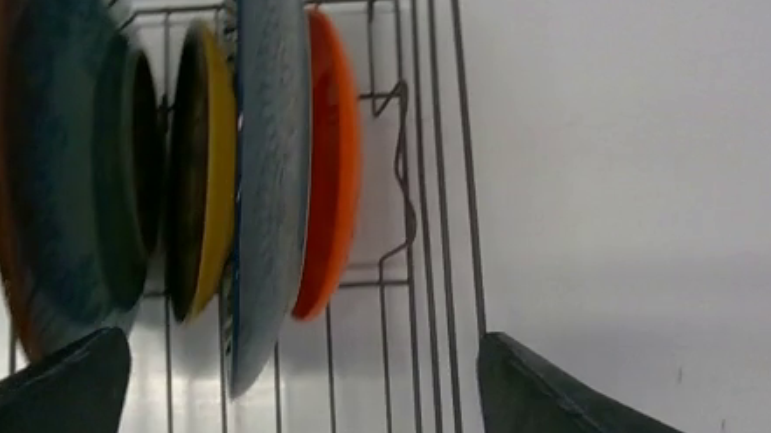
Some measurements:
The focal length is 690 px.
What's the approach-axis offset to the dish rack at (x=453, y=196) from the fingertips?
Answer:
Looks like 210 mm.
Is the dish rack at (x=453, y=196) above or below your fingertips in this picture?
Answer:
In the picture, the dish rack at (x=453, y=196) is above the fingertips.
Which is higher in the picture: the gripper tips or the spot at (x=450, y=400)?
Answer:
In the picture, the gripper tips appear higher than the spot at (x=450, y=400).
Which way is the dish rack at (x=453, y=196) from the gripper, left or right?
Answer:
Right, I think.
